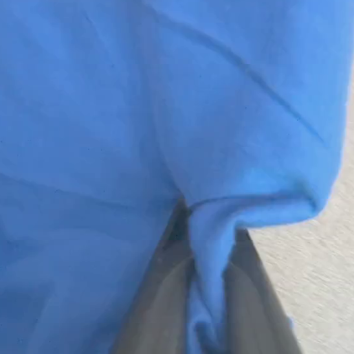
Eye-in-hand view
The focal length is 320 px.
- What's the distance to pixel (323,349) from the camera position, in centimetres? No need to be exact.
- Looks like 21 cm.
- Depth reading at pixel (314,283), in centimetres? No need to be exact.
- I'd say 20 cm.
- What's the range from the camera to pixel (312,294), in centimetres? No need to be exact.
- Pixel (312,294) sits about 20 cm away.
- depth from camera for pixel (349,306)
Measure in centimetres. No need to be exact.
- Somewhere near 21 cm.
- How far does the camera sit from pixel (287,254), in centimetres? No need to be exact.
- Its depth is about 20 cm.
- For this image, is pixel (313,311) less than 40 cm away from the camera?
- yes
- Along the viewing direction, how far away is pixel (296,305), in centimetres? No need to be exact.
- That's 20 cm.
